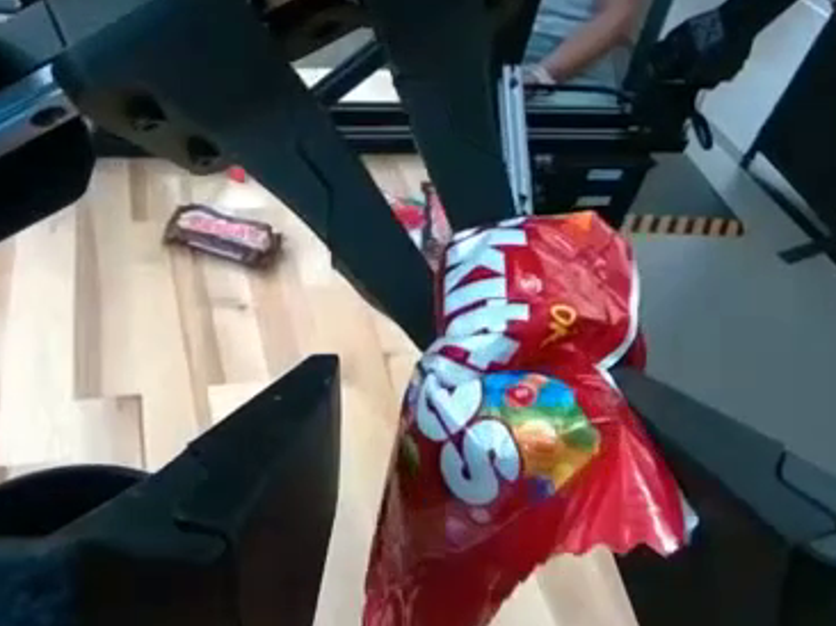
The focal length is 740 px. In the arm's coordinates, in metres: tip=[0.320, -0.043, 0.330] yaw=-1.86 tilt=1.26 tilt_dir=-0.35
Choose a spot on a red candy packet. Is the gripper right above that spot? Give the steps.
Red candy packet: at (531, 478)
Going straight down, the gripper lands at: (465, 387)
Offset right in the picture ~ 0.004 m
Offset up in the picture ~ -0.023 m
Picture right, in the arm's axes = (cos(yaw), sin(yaw)) = (cos(-1.86), sin(-1.86)) = (-0.285, -0.958)
Picture up, in the arm's axes = (-sin(yaw), cos(yaw)) = (0.958, -0.285)
Move = offset right * picture right + offset up * picture up = 0.004 * (-0.285, -0.958) + (-0.023) * (0.958, -0.285) = (-0.023, 0.003) m
Target = tip + move = (0.320, -0.043) + (-0.023, 0.003) = (0.297, -0.040) m
Length of the move = sqrt((-0.023)**2 + 0.003**2) = 0.023 m
Lined up (within 0.02 m)? 0.023 >= 0.02, so no
